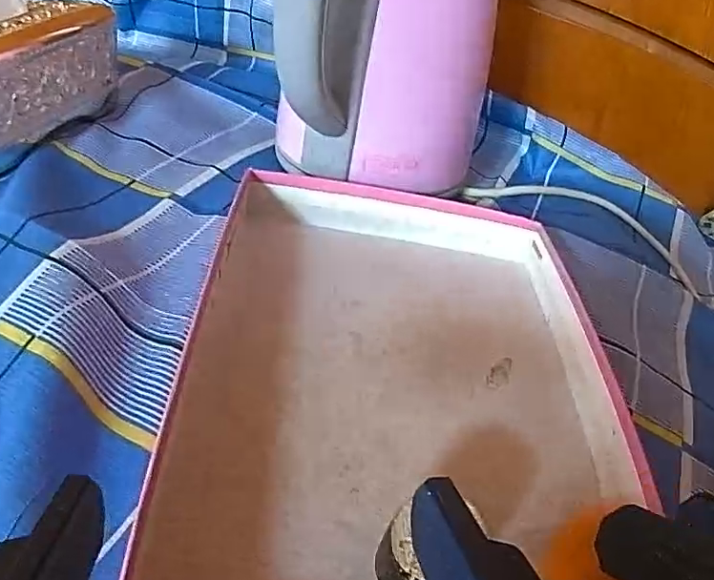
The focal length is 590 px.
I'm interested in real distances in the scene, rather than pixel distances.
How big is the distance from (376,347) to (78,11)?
1.138 ft

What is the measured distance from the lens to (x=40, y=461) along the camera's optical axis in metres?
0.182

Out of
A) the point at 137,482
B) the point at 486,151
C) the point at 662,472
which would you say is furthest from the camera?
the point at 486,151

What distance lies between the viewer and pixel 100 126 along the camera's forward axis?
0.425 metres

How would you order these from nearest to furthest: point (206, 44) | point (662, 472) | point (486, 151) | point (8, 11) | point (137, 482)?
point (137, 482) → point (662, 472) → point (8, 11) → point (486, 151) → point (206, 44)

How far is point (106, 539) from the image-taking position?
0.562 ft

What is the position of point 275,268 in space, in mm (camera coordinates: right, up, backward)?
(-43, 11, -308)

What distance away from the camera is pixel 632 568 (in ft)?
0.386

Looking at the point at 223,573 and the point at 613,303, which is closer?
the point at 223,573

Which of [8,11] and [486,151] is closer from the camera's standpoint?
[8,11]

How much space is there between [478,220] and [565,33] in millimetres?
263

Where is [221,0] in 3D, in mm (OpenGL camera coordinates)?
(-133, 315, -566)

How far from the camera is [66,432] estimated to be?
0.638ft

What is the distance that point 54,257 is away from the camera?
27.0cm

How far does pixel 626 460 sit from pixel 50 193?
1.160 feet

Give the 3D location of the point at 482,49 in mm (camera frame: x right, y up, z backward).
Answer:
(86, 156, -355)

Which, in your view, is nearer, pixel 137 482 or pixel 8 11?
pixel 137 482

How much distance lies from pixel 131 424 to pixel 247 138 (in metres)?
0.286

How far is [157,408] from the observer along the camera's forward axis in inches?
8.71

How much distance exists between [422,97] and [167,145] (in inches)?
7.64

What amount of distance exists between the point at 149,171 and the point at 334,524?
11.22 inches

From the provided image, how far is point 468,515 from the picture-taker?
0.335 ft

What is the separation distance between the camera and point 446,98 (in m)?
0.354
